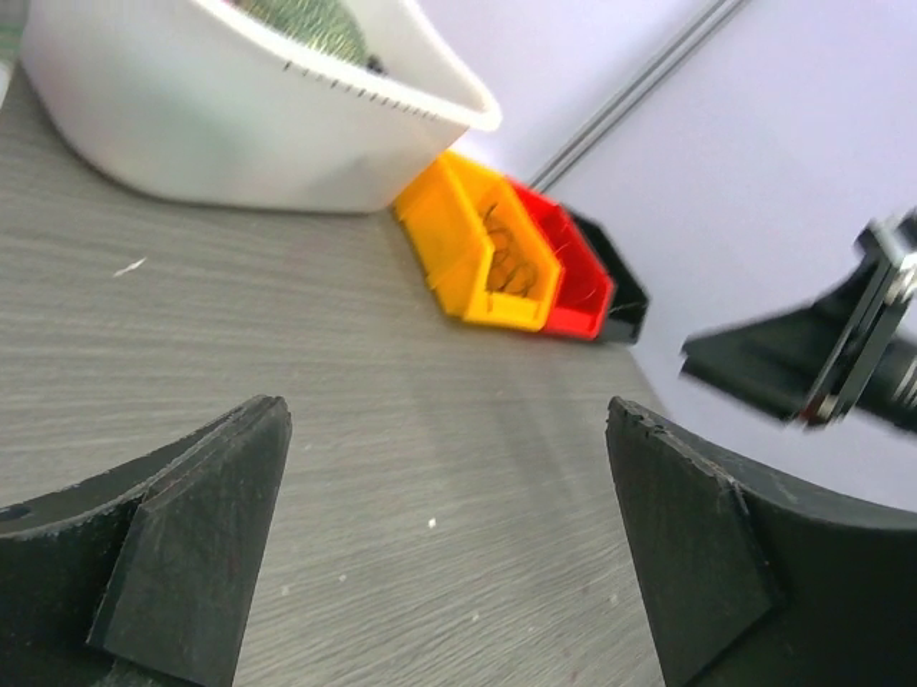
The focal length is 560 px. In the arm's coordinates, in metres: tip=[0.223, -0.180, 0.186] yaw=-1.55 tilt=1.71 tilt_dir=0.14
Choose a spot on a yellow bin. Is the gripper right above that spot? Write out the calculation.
Yellow bin: pixel (489, 251)
Where the gripper would land: (186, 632)
Offset right in the image ≈ 0.115 m
Offset up in the image ≈ 0.323 m
Image right, in the arm's axes = (cos(yaw), sin(yaw)) = (cos(-1.55), sin(-1.55)) = (0.021, -1.000)
Image up, in the arm's axes = (-sin(yaw), cos(yaw)) = (1.000, 0.021)
Move = offset right · image right + offset up · image up = 0.115 · (0.021, -1.000) + 0.323 · (1.000, 0.021) = (0.325, -0.108) m
Goal = tip + move = (0.223, -0.180) + (0.325, -0.108) = (0.548, -0.288) m
Distance to move = √(0.325² + (-0.108)²) = 0.342 m
Lined up (within 0.02 m)? 0.342 ≥ 0.02, so no
